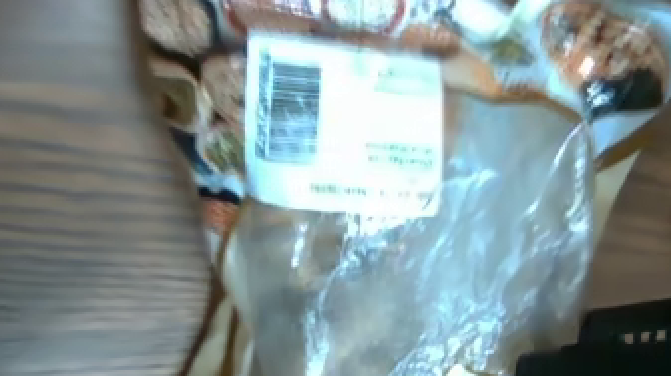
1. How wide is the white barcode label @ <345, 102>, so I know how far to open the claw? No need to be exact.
It measures about 48 mm.
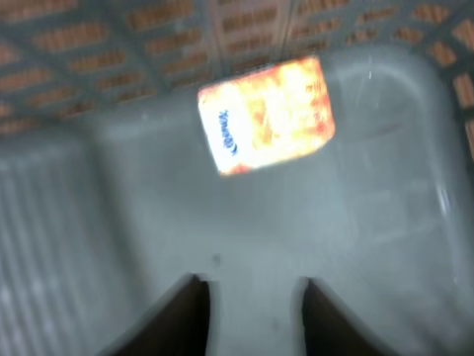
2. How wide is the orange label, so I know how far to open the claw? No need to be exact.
It measures about 55 mm.
